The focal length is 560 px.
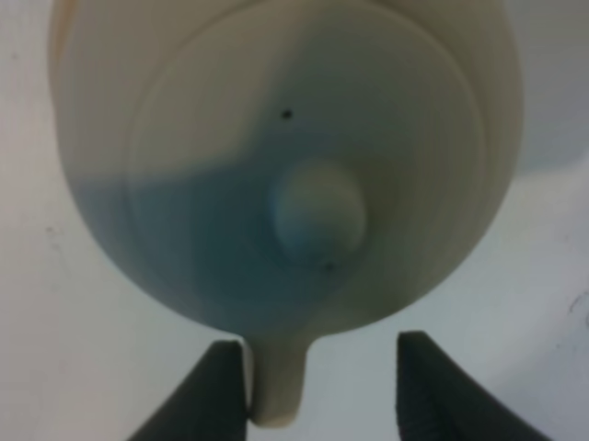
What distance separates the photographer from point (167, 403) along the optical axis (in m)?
0.091

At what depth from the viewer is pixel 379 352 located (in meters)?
0.207

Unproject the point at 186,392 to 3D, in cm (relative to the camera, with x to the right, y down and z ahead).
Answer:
(-1.8, 2.9, 9.4)

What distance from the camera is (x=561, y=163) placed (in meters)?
0.177

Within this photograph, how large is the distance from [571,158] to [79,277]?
0.517 feet

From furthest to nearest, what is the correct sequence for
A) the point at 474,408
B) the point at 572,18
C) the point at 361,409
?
1. the point at 361,409
2. the point at 572,18
3. the point at 474,408

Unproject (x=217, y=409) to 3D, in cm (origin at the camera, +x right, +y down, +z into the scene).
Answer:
(-1.3, 3.1, 9.2)

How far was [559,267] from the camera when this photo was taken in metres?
0.196

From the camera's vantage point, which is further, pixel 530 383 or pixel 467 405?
pixel 530 383

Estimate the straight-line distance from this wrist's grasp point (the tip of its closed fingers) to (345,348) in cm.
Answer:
8.7

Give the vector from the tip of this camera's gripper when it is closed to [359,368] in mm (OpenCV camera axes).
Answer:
(21, 25, 89)

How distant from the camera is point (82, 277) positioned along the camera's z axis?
17.6cm

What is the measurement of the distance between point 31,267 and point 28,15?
74 millimetres

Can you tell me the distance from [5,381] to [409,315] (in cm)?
14.1

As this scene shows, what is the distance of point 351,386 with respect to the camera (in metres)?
0.213

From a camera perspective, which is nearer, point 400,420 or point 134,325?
point 400,420

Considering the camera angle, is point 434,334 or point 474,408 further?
point 434,334

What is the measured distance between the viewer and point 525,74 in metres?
0.162

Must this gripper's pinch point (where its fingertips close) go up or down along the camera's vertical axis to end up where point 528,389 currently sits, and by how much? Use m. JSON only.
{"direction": "down", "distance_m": 0.037}

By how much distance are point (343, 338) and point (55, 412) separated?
10.6cm

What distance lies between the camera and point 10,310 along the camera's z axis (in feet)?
0.589

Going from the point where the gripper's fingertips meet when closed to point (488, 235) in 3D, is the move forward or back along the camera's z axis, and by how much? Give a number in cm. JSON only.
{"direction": "forward", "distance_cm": 6.7}

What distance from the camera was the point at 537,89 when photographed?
0.541 ft

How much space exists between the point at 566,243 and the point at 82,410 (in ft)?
0.585

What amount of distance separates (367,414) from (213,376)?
138 millimetres

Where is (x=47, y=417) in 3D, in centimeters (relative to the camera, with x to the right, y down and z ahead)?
(-8.9, 7.0, 20.2)

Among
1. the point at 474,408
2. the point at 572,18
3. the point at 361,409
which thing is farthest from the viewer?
the point at 361,409
